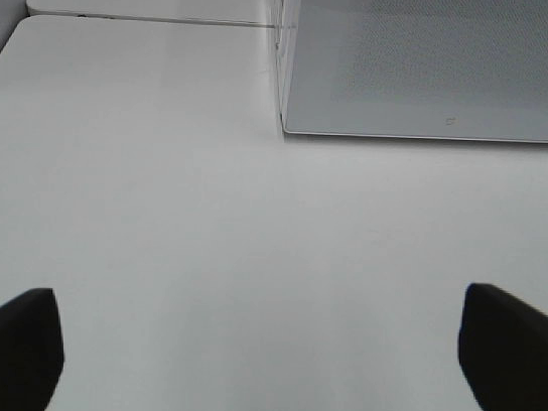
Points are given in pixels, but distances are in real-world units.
> Tell me the distance between the spot at pixel (82, 64) and the spot at pixel (180, 164).
0.216 metres
> Give me the direct distance from the spot at pixel (275, 340) to the spot at pixel (51, 118).
0.344 metres
> In this photo, does the spot at pixel (82, 64) lie less than 0.38 metres from the point the shot was taken from?
no
> dist the spot at pixel (522, 41) to the spot at pixel (173, 23)?
0.432 metres
> What's farther from the viewpoint: the spot at pixel (522, 41) or the spot at pixel (275, 340)?
the spot at pixel (522, 41)
> What distance is the spot at pixel (180, 164) from the camera at?
0.493 metres
> i need the depth for the spot at pixel (107, 162)
0.488 metres
